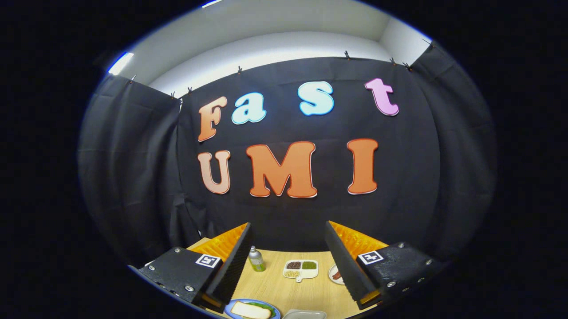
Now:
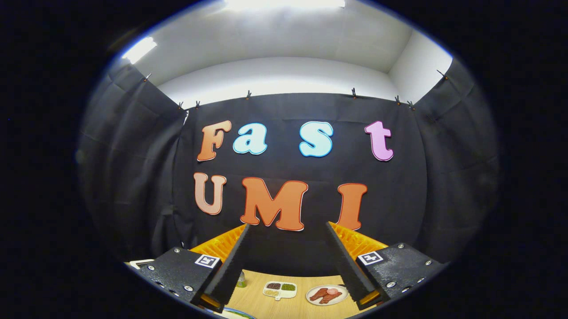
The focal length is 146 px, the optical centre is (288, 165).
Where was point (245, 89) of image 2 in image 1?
[235, 66]
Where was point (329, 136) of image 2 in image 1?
[329, 94]
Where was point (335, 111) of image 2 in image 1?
[331, 71]
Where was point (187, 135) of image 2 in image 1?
[185, 121]
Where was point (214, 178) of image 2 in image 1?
[217, 154]
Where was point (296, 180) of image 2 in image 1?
[301, 140]
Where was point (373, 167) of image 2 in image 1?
[380, 122]
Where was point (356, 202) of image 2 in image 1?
[368, 159]
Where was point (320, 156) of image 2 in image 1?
[323, 113]
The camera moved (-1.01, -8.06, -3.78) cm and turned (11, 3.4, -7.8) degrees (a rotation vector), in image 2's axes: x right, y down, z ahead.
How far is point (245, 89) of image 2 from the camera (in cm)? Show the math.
Match in image 1: (235, 66)
Lens distortion: too large to triangulate
Estimated depth ≈ 136.4 cm
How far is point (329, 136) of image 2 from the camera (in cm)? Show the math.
Match in image 1: (329, 94)
Lens distortion: too large to triangulate
Estimated depth ≈ 82.5 cm
